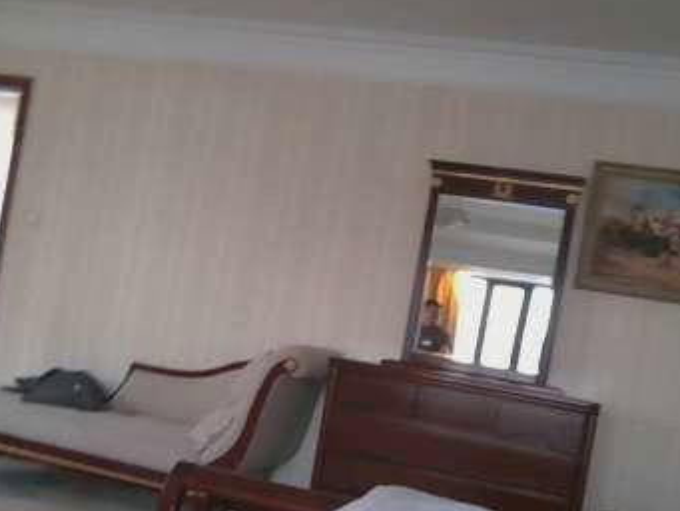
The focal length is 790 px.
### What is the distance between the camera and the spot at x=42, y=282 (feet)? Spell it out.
Fourteen feet

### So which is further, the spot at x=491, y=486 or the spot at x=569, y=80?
The spot at x=569, y=80

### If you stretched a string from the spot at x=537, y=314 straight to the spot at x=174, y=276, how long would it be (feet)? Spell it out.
Six feet

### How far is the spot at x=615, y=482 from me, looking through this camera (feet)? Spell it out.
Eleven feet

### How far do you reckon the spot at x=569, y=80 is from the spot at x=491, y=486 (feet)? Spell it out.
Six feet

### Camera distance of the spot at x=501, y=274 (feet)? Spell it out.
Twelve feet

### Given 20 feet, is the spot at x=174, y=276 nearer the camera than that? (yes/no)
Yes

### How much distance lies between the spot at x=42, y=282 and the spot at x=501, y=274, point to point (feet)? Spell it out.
Eight feet

